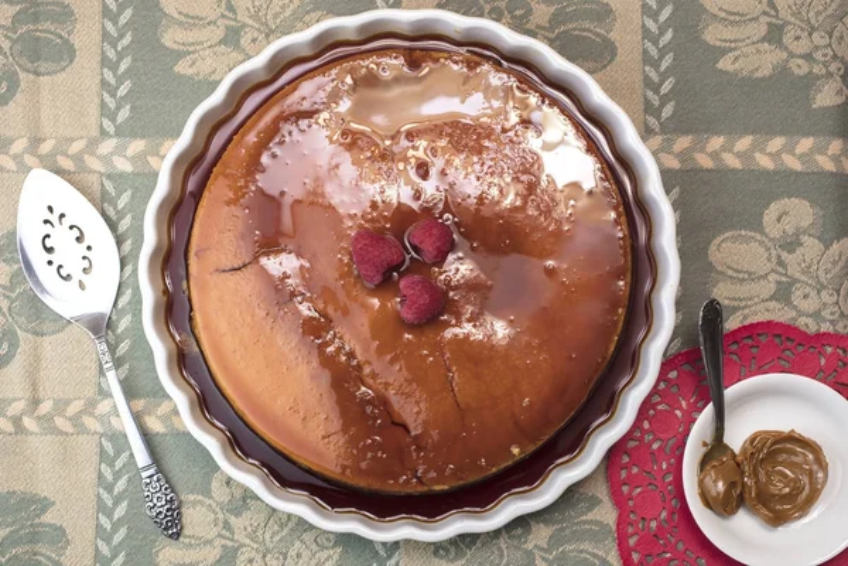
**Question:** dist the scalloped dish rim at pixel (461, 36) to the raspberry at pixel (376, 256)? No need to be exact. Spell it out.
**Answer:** One hundred forty millimetres

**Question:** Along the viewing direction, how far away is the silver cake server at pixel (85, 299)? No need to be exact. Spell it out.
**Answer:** Seven hundred nineteen millimetres

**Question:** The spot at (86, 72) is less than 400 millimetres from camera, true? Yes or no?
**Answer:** No

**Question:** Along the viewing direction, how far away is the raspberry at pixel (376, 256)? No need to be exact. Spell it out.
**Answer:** Six hundred forty millimetres

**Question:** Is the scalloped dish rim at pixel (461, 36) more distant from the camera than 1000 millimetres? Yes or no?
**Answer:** No

